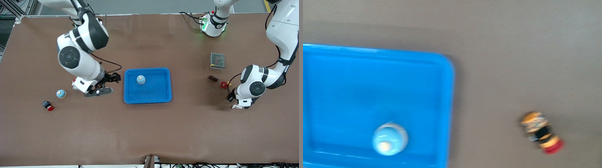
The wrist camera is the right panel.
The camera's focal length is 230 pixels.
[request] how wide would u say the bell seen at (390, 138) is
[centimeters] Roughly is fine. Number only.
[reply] 7
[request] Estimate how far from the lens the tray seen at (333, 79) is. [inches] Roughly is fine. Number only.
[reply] 18
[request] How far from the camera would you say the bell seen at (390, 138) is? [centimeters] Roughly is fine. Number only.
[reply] 44
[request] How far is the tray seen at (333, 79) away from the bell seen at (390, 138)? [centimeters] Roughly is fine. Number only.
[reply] 17
